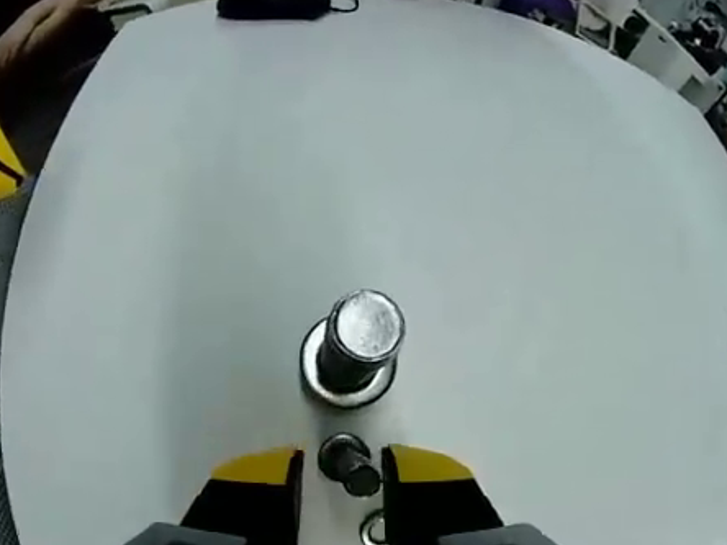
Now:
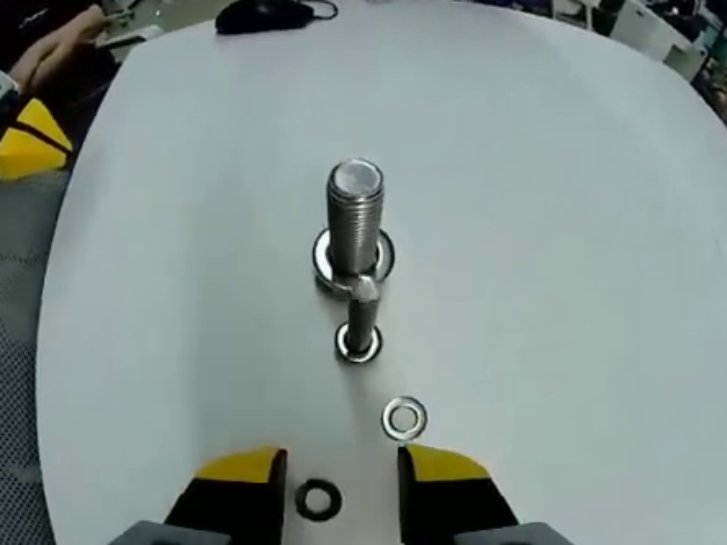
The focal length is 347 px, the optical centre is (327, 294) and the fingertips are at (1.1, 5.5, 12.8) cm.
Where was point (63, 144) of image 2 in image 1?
[13, 168]
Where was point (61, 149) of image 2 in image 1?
[11, 174]
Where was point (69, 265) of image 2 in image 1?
[37, 270]
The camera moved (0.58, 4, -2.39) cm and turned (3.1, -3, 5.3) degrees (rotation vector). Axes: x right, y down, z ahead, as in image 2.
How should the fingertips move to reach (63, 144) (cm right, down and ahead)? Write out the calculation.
Same point in image 1: (13, 168)
Lens distortion: too large to triangulate
Estimated depth: about 14.9 cm
Right of the camera: about -16.0 cm
Down from the camera: about -9.1 cm
From the fingertips = (right, down, depth) - fingertips = (-16.0, -9.1, 14.9) - (1.1, 5.5, 12.8) = (-17.1, -14.6, 2.1) cm
Between the fingers? no
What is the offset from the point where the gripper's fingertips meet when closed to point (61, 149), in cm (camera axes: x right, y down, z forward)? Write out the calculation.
Same point in image 1: (11, 174)
Lens distortion: too large to triangulate
Estimated depth: about 14.8 cm
Right of the camera: about -16.0 cm
Down from the camera: about -8.7 cm
From the fingertips = (right, down, depth) - fingertips = (-16.0, -8.7, 14.8) - (1.1, 5.5, 12.8) = (-17.1, -14.2, 2.0) cm
Between the fingers? no
